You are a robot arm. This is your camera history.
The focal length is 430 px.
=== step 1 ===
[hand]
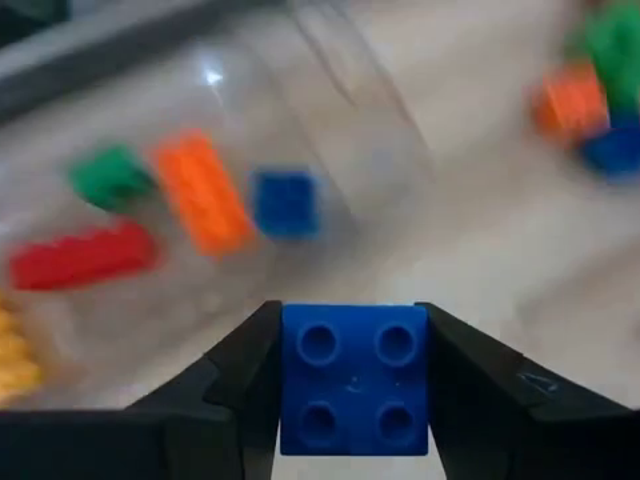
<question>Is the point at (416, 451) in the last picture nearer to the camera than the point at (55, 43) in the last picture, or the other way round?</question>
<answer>The point at (416, 451) in the last picture.</answer>
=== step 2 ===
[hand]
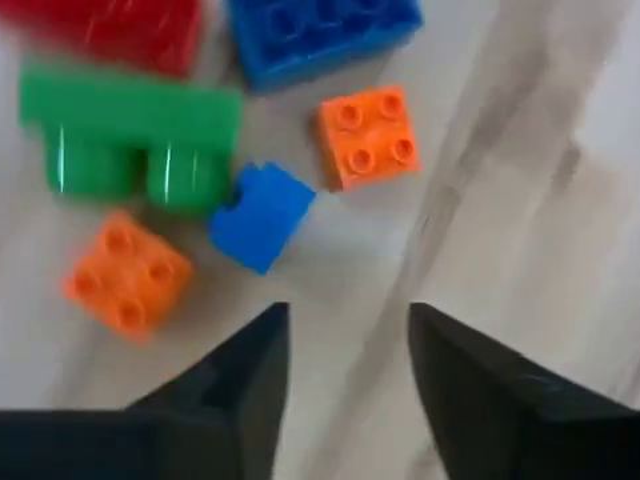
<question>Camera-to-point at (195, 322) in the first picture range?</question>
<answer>0.241 metres.</answer>
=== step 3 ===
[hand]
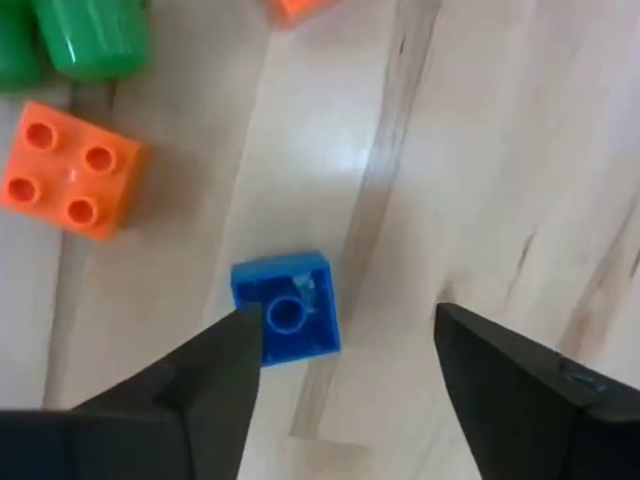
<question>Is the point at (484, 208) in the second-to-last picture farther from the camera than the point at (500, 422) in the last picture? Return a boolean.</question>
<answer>True</answer>
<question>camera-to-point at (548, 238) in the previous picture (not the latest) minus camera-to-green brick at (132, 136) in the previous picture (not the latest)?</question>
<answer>0.066 metres.</answer>
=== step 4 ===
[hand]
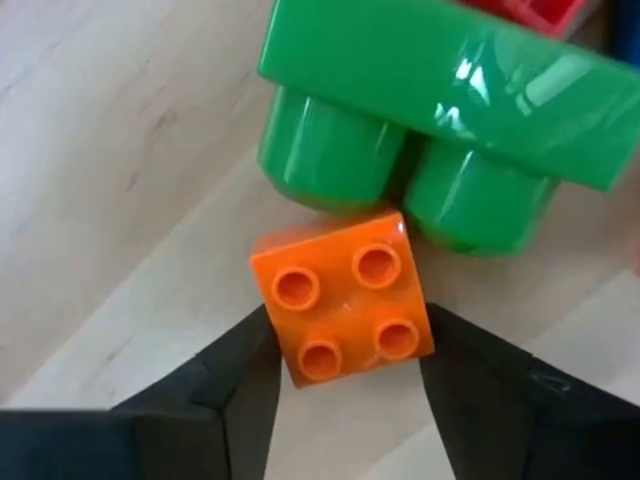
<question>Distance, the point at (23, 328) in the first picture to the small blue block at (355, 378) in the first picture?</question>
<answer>0.226 metres.</answer>
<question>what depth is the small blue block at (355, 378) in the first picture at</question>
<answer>0.087 metres.</answer>
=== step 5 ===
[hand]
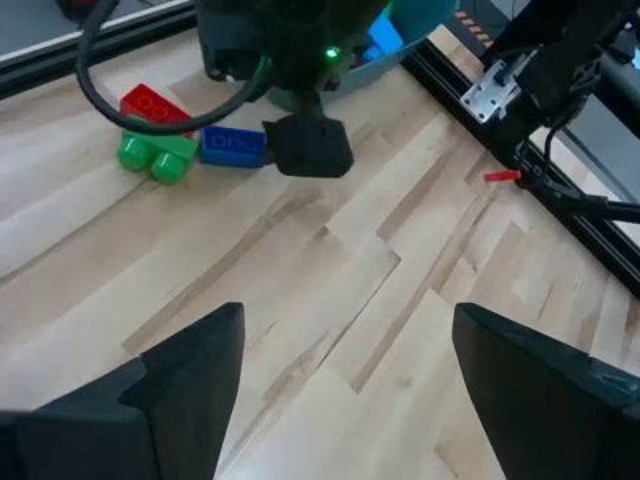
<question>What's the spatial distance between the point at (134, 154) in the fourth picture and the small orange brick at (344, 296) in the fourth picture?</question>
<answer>0.061 metres.</answer>
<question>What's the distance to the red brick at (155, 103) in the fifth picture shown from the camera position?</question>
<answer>0.407 metres.</answer>
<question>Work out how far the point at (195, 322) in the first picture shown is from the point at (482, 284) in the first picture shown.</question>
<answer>0.167 metres.</answer>
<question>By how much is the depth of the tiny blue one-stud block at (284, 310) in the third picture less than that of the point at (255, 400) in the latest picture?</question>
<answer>0.210 metres.</answer>
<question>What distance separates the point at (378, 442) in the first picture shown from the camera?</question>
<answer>0.086 metres.</answer>
